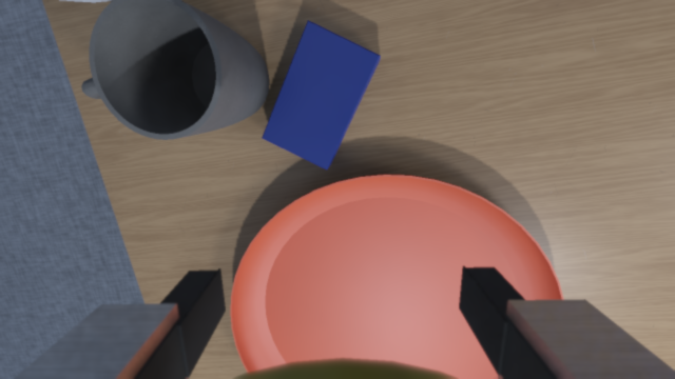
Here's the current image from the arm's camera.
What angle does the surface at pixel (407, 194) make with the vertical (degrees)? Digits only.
68
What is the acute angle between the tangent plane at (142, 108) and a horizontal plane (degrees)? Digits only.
89
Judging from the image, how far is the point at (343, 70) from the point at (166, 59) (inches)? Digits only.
4.6
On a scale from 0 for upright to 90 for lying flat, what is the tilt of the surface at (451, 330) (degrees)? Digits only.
90
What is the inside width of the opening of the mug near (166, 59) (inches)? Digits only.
2.5
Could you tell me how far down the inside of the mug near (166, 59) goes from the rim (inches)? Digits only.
3.2
